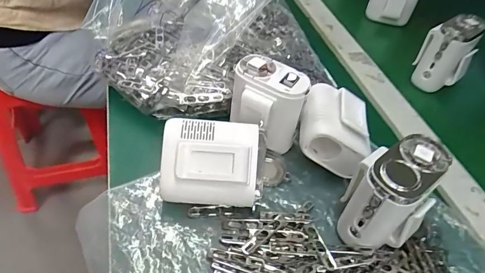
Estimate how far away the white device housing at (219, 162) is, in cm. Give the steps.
Opposite edges: (160, 163), (262, 163)
Real size ≈ 8.5 cm
Size in the image = 262 - 160 = 102 px
Focal length ≈ 350 px
Depth = focal length * real size / size in the image = 350 * 8.5 / 102 = 29.2 cm
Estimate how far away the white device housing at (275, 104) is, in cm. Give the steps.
Opposite edges: (293, 68), (267, 148)
Real size ≈ 7.7 cm
Size in the image = sqrt((293 - 267)^2 + (148 - 68)^2) = 84 px
Depth = focal length * real size / size in the image = 350 * 7.7 / 84 = 32.1 cm
